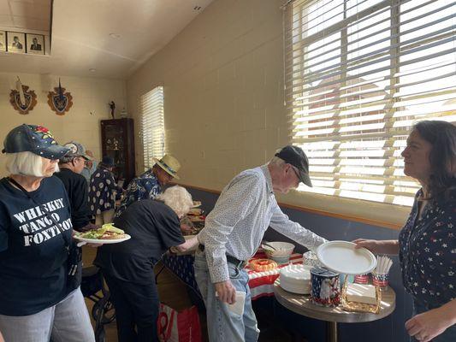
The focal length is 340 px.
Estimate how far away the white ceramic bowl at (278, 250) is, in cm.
233.0
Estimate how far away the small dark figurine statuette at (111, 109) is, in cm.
721.9
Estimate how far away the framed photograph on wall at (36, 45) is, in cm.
484.4
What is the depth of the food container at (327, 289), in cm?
154.5
